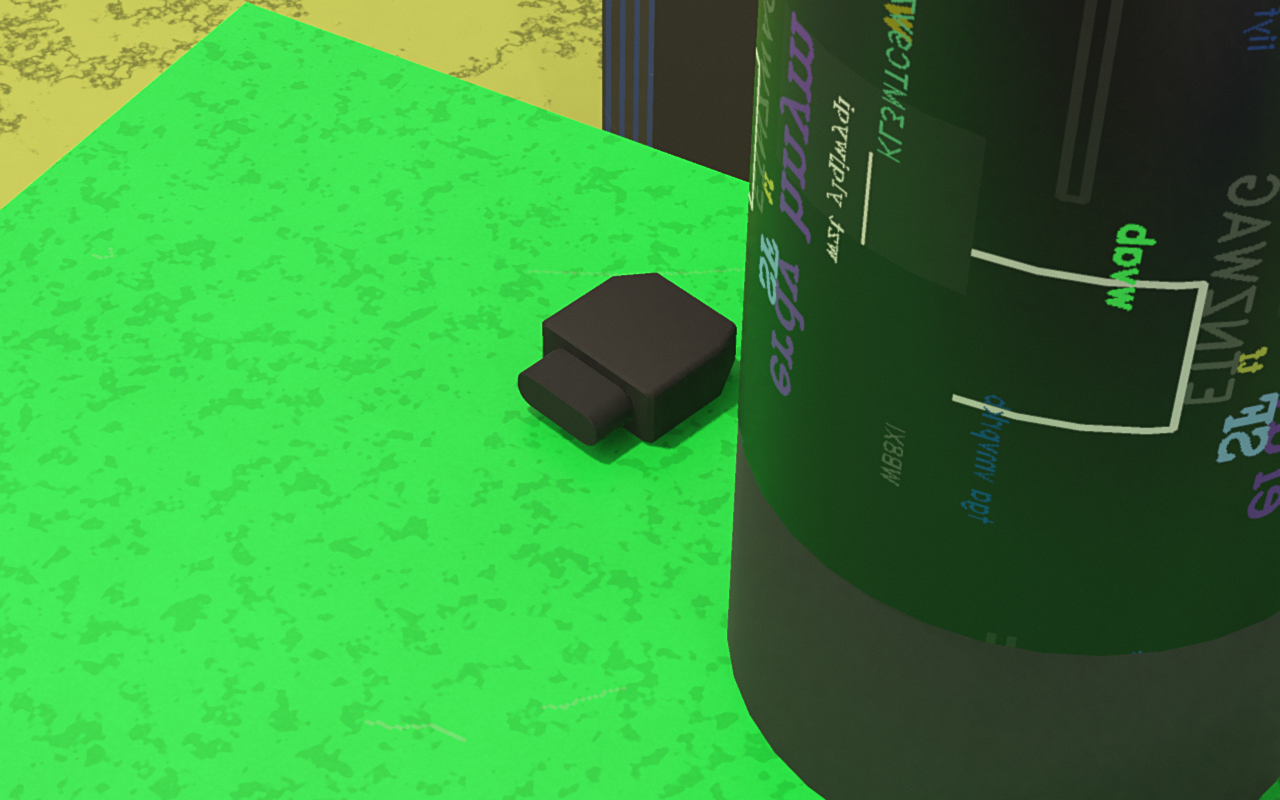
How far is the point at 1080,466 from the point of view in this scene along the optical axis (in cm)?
26.5

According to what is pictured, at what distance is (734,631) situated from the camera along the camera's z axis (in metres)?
0.33

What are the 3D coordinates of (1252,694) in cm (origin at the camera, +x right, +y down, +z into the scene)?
(7.0, 3.4, 29.9)

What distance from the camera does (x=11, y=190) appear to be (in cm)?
189.1

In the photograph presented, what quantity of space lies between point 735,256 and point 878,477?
12.1 centimetres

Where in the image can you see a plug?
[630,359]

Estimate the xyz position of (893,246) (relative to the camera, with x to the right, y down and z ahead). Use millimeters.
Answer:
(25, -15, 257)

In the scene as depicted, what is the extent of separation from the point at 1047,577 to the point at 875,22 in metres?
0.07

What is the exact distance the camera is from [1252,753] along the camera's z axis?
0.31 meters

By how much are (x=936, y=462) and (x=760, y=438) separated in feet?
0.10

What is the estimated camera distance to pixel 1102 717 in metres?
0.29

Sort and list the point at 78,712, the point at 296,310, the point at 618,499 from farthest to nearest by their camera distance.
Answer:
the point at 296,310 > the point at 618,499 > the point at 78,712

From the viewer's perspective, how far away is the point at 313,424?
0.37 meters

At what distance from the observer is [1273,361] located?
0.843ft

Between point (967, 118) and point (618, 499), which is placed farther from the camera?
point (618, 499)

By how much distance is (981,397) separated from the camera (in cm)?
26.2

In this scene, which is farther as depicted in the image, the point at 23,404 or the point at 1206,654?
the point at 23,404
